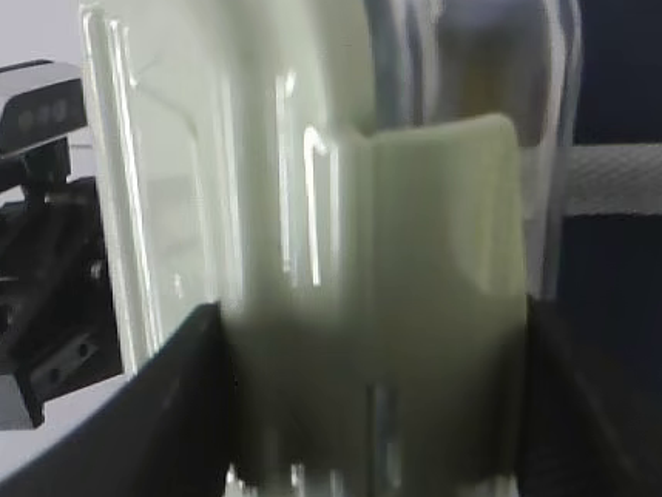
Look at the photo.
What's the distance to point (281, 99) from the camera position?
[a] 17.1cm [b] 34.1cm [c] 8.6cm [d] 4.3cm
[c]
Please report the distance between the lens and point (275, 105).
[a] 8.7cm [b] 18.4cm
[a]
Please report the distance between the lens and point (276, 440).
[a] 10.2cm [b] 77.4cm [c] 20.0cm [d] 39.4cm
[a]
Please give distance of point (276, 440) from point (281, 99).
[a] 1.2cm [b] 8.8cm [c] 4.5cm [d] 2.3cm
[c]
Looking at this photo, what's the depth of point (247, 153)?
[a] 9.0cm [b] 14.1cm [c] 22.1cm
[a]
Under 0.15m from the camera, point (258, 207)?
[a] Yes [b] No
[a]
